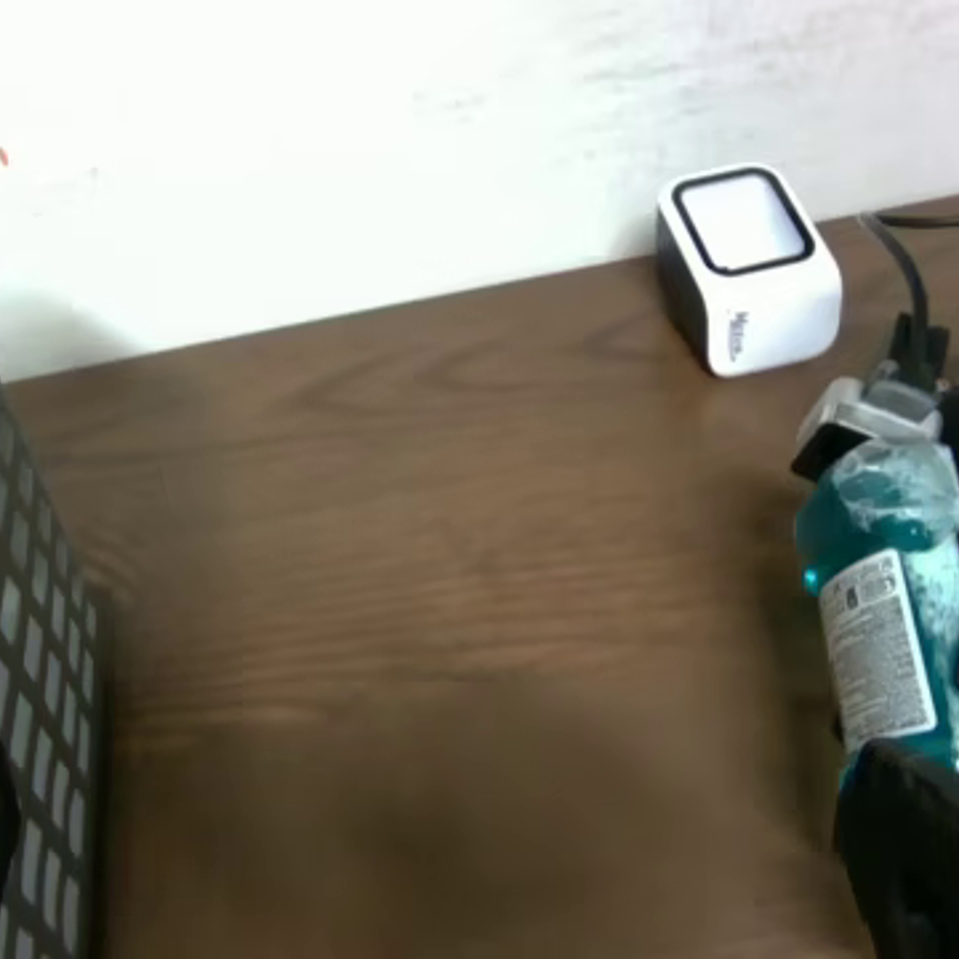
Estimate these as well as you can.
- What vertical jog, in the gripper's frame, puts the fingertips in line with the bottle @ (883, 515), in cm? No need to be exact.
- down 6 centimeters
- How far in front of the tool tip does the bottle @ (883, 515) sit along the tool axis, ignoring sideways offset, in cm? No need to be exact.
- 18 centimeters
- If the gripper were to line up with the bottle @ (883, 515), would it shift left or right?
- right
